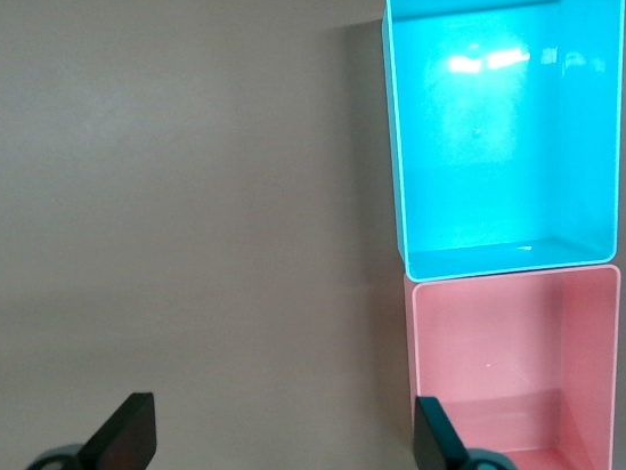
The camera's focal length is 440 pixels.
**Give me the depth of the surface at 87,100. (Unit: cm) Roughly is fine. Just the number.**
56

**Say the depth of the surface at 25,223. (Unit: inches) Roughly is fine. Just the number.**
23

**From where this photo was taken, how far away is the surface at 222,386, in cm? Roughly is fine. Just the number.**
63

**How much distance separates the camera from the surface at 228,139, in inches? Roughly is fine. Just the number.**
23

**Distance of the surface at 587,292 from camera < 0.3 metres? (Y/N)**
N

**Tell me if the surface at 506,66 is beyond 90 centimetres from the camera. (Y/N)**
N

